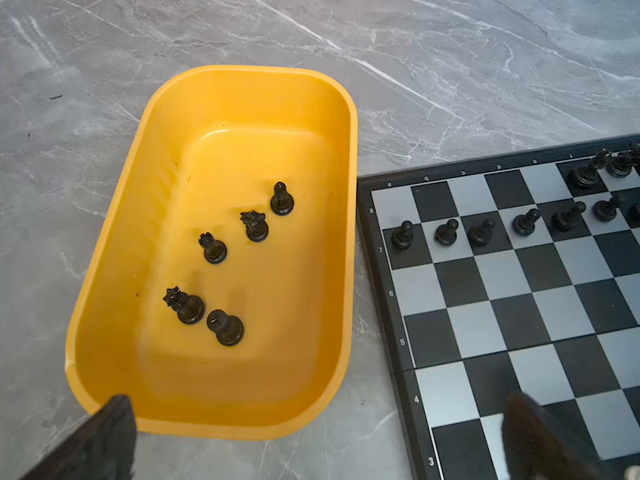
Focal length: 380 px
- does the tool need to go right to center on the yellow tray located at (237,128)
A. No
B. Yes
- A
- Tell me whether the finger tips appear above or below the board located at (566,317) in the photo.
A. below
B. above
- A
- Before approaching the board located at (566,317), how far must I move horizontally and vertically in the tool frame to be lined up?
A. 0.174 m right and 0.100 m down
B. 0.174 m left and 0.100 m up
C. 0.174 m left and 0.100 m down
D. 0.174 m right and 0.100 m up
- A
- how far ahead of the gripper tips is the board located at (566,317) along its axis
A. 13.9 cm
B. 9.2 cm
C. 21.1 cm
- A
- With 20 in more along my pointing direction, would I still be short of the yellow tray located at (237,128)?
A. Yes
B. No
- B
